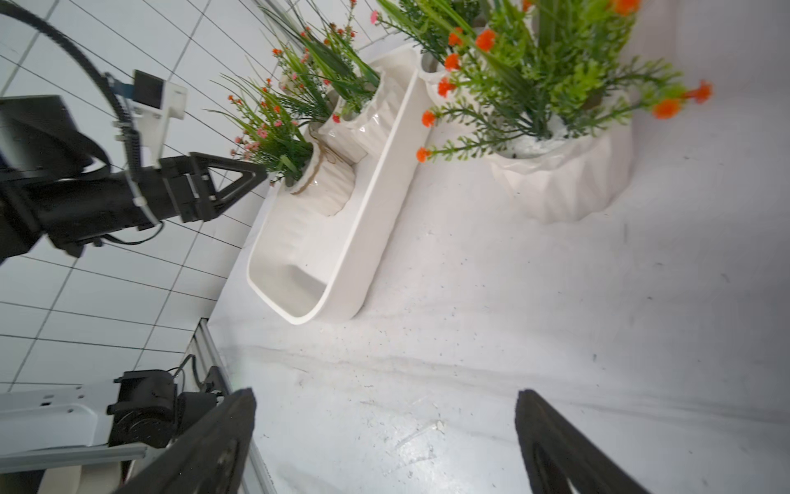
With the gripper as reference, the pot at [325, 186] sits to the left.
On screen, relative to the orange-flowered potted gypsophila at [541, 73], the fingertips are lower.
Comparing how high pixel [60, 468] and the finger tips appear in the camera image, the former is lower.
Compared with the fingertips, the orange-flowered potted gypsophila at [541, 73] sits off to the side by 7.7 cm to the right.
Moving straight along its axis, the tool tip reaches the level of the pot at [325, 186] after 34.8 cm.
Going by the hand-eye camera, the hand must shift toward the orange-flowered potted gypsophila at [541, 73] up.
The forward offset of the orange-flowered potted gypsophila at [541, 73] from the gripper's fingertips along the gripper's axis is 9.6 cm.
